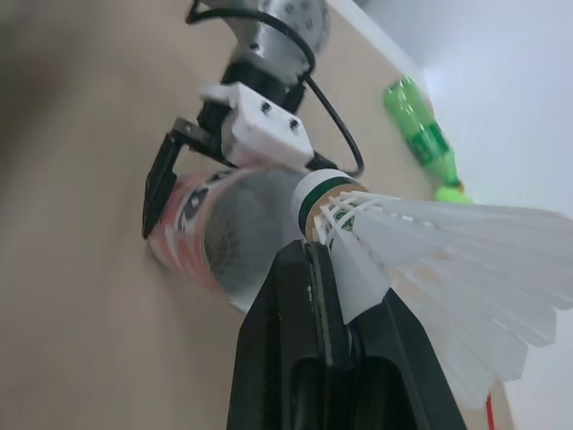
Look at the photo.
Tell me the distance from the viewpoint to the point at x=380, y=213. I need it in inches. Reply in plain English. The camera is 3.5 inches from the point at x=380, y=213.
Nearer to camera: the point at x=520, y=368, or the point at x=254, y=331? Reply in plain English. Pretty sure it's the point at x=254, y=331.
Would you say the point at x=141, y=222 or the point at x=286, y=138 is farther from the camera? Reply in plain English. The point at x=141, y=222.
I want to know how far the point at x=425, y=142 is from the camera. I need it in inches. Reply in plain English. 24.0 inches or so.
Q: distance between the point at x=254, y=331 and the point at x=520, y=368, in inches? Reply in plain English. They're about 3.3 inches apart.
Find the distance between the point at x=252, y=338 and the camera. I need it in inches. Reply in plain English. It's roughly 2.5 inches from the lens.
